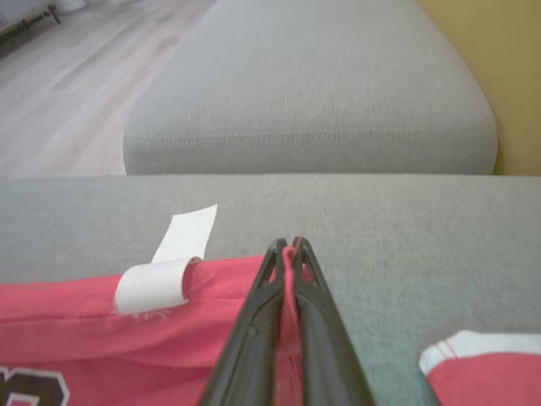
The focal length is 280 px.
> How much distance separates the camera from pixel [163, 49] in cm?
160.9
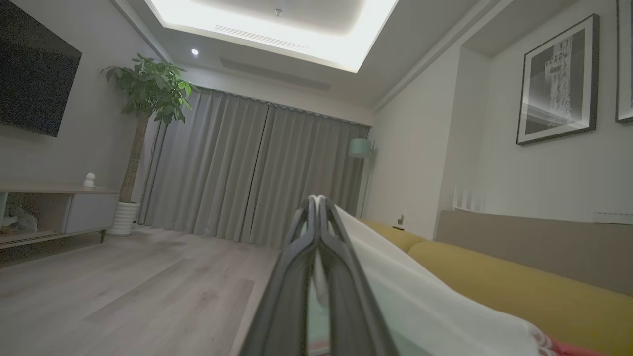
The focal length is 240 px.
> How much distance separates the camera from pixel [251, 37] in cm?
270.4
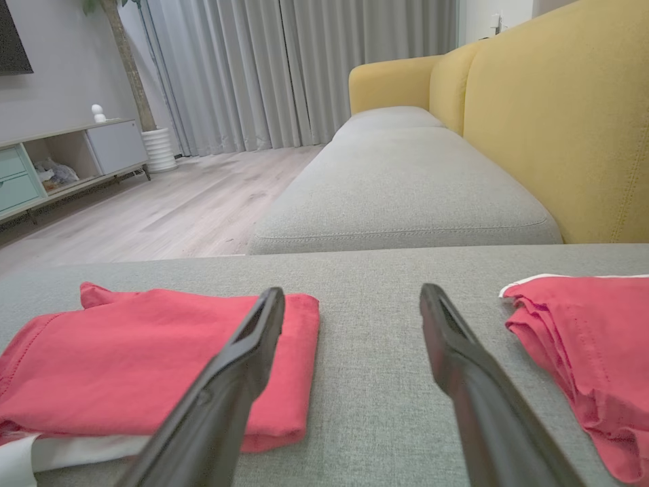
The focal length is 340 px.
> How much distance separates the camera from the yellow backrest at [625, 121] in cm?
42.1
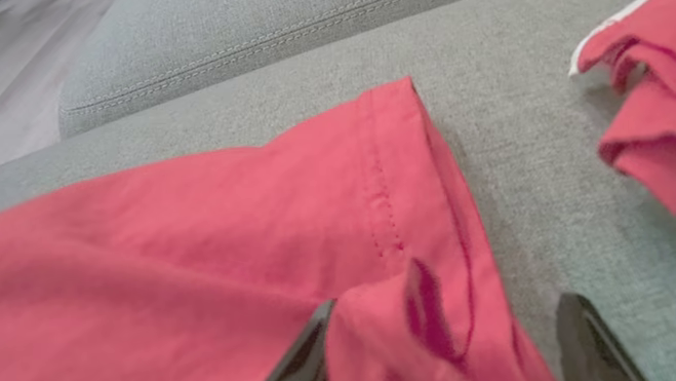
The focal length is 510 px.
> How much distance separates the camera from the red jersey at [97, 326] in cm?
11.2
